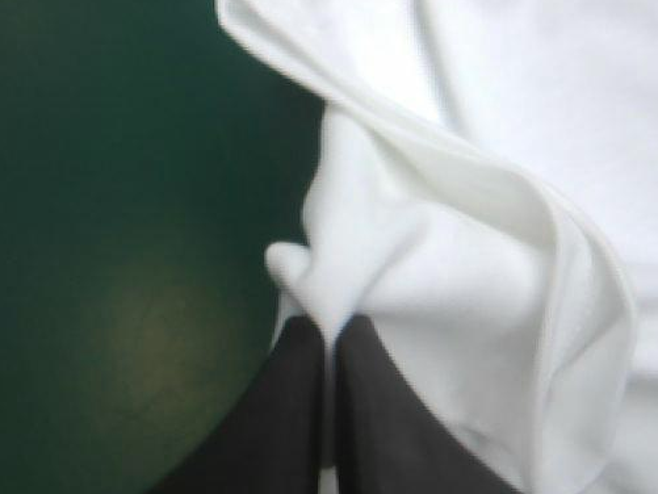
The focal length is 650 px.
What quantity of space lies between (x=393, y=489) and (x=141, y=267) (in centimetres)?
20.4

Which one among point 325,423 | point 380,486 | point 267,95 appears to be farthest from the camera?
point 267,95

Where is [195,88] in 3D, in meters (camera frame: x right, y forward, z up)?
(-0.052, 0.246, 0.061)

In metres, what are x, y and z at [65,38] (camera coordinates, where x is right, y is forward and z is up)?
(-0.102, 0.247, 0.081)

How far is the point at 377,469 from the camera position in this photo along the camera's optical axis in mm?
73

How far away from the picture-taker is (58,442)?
0.27 metres

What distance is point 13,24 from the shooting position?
9.76 inches

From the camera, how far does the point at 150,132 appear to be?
24.8 cm

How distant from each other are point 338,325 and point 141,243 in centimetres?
16.1

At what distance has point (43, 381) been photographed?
0.26 meters

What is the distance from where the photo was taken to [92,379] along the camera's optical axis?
26.2cm

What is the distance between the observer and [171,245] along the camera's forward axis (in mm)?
253

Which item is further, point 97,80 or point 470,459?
point 97,80

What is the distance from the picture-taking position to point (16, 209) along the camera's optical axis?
0.26 meters

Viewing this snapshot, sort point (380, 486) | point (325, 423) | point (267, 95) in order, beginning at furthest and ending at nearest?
point (267, 95)
point (325, 423)
point (380, 486)

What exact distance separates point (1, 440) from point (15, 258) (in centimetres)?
7.3

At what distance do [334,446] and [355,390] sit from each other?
0.097ft

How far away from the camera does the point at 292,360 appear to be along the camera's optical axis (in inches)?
3.87

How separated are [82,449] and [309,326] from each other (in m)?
0.19

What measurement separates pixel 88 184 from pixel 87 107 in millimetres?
30

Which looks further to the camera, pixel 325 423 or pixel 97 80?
pixel 97 80

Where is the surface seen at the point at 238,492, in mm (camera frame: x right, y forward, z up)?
(-9, 68, -24)
